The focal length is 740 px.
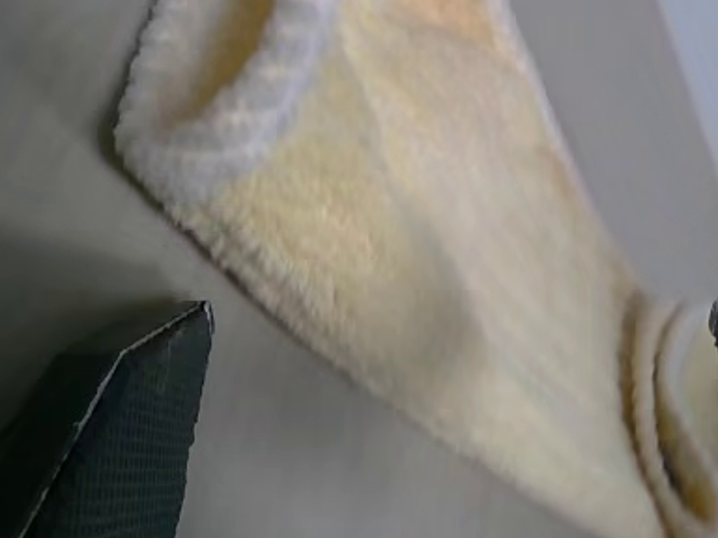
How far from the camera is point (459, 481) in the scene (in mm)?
157

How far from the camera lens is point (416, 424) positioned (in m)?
0.14

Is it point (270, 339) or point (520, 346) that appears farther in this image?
point (520, 346)

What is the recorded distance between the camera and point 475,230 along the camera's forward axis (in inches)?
6.73

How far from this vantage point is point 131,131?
0.10 meters

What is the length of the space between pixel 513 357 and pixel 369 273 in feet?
0.22

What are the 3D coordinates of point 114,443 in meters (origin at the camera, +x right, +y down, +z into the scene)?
(-0.023, 0.016, 0.070)

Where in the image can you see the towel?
(397,187)

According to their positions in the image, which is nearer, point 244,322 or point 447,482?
point 244,322

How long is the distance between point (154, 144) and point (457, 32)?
10.3cm

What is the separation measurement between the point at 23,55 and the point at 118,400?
4.3cm

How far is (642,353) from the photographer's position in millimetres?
271

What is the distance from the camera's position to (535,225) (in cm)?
21.0

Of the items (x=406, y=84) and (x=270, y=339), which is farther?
(x=406, y=84)

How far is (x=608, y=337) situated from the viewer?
25.7cm

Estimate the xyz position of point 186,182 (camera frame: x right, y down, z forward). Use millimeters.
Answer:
(-23, -11, 98)

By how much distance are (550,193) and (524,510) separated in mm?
96

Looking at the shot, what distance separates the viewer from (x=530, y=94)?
0.702ft
